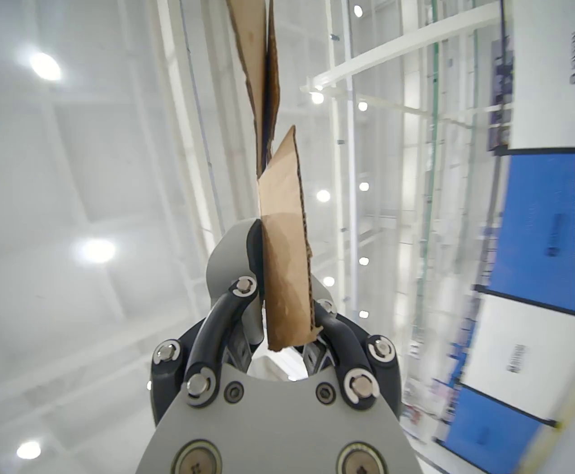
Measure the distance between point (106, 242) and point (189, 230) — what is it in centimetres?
98.6

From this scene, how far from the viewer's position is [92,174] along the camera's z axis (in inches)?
90.14

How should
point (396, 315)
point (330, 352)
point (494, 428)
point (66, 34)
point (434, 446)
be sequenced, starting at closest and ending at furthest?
point (330, 352) → point (66, 34) → point (494, 428) → point (434, 446) → point (396, 315)

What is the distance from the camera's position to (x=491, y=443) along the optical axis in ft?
7.554

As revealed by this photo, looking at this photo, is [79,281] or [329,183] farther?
[329,183]

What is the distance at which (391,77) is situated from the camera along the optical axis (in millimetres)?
3771

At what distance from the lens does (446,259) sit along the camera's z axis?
13.351 feet

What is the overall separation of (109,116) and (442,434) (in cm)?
625.6

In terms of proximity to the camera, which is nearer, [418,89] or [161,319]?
[161,319]

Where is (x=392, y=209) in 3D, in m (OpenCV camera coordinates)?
(2.140, -0.569, 4.443)

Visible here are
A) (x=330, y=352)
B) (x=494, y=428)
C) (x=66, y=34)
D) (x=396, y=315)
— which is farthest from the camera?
(x=396, y=315)

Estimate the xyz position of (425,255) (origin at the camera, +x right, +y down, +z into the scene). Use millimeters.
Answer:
(2681, 348, 4203)

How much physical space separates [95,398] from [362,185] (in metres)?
5.312

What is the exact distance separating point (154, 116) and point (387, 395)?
347.4 cm

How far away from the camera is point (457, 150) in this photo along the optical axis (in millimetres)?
3674

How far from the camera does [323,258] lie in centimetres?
444.1

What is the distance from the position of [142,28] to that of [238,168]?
2.029 metres

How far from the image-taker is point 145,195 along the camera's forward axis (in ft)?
8.733

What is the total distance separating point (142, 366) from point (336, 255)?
3.694 meters

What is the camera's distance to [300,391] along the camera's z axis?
5.9 cm

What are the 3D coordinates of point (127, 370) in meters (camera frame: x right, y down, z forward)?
(-2.052, 1.706, 2.527)

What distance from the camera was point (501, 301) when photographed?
219.4 centimetres
